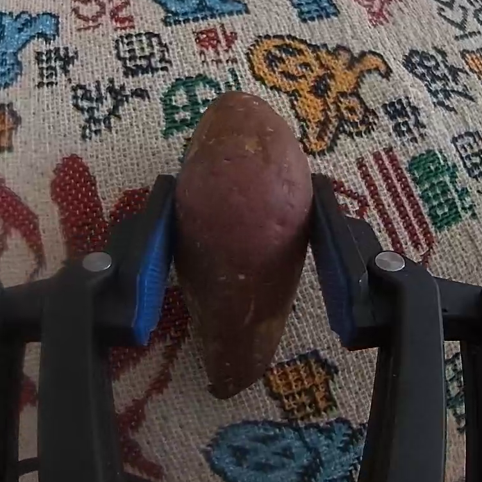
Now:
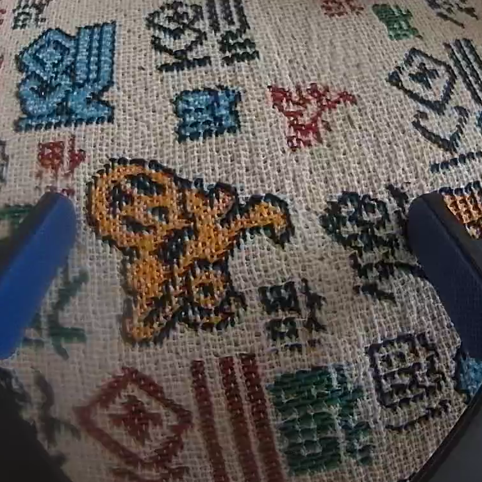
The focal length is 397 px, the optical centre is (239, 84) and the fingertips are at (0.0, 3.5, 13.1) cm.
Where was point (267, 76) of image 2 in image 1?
out of view
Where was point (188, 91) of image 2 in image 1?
out of view
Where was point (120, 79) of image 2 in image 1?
out of view
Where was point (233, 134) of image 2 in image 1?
[336, 17]
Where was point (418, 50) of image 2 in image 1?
out of view
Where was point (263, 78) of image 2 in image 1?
out of view
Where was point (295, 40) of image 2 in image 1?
out of view
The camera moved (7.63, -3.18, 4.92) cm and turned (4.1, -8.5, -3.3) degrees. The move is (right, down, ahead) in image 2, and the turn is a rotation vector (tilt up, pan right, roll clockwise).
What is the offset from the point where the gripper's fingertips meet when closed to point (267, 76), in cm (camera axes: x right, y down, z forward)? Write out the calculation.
Same point in image 1: out of view, so can't triangulate
Depth by eye: about 14.0 cm
Right of the camera = (x - centre x) * depth / focal length = (267 - 239) * 14.0 / 397 = 1.0 cm
Down from the camera = (y - centre y) * depth / focal length = (76 - 84) * 14.0 / 397 = -0.3 cm
Offset = (right, down, depth) - fingertips = (1.0, -0.3, 14.0) - (0.0, 3.5, 13.1) = (1.0, -3.8, 0.9) cm
Between the fingers? no
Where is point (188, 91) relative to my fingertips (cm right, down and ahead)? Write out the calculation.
Same point in image 1: out of view, so can't triangulate
Depth by eye: about 13.8 cm
Right of the camera = (x - centre x) * depth / focal length = (188 - 239) * 13.8 / 397 = -1.8 cm
Down from the camera = (y - centre y) * depth / focal length = (91 - 84) * 13.8 / 397 = 0.2 cm
Offset = (right, down, depth) - fingertips = (-1.8, 0.2, 13.8) - (0.0, 3.5, 13.1) = (-1.8, -3.3, 0.7) cm
Between the fingers? no
